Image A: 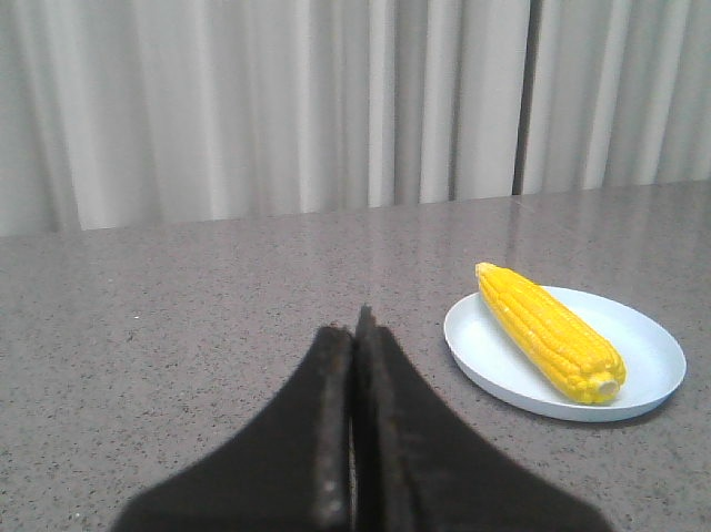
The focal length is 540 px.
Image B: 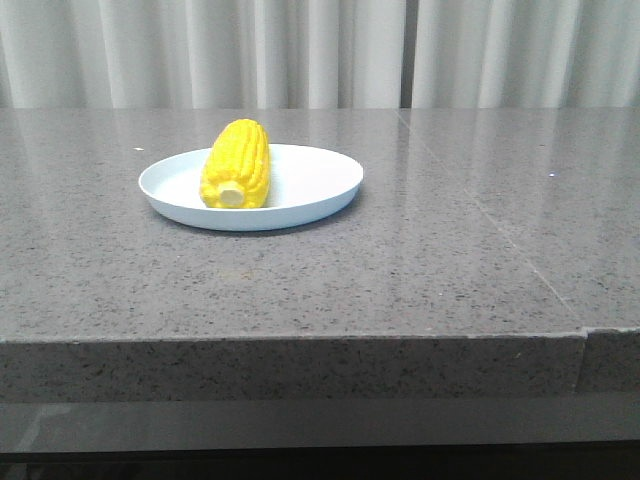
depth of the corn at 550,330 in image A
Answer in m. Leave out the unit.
0.417
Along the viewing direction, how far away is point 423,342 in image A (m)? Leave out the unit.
0.479
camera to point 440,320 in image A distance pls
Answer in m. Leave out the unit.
0.513
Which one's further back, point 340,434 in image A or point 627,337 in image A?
point 627,337 in image A
